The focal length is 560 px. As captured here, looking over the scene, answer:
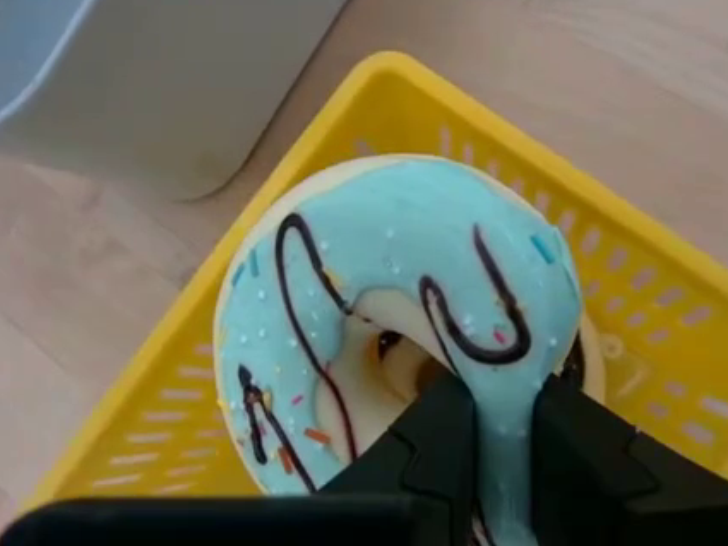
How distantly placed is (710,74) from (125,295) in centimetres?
20.9

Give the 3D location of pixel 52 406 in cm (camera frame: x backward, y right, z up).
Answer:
(-21.3, -11.1, -4.8)

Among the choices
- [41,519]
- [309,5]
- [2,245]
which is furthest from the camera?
[2,245]

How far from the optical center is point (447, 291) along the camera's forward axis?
0.093 metres

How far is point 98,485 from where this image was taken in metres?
0.145

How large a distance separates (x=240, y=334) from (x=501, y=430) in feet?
0.194

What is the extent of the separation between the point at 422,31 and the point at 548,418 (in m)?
0.152

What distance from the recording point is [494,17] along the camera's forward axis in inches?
7.14

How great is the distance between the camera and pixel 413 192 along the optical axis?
3.79 inches

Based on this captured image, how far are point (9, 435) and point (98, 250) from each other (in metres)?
0.074

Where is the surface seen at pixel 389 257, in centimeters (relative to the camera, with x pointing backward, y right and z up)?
(-9.8, 0.5, 0.3)

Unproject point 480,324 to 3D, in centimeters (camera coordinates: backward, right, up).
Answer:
(-9.0, 1.9, -0.8)

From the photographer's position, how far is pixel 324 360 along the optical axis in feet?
0.372

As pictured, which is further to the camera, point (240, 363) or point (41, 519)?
point (240, 363)

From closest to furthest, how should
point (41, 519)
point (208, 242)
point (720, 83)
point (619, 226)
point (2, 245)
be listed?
point (41, 519), point (619, 226), point (720, 83), point (208, 242), point (2, 245)

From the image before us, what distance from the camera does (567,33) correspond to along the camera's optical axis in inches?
6.82

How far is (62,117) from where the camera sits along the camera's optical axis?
0.133m

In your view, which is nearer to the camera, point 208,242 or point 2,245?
point 208,242

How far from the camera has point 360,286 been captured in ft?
0.338

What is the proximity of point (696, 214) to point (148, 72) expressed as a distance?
0.154 m

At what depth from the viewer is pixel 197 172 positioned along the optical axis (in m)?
0.182

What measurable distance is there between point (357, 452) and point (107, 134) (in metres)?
0.099

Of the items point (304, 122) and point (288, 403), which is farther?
point (304, 122)
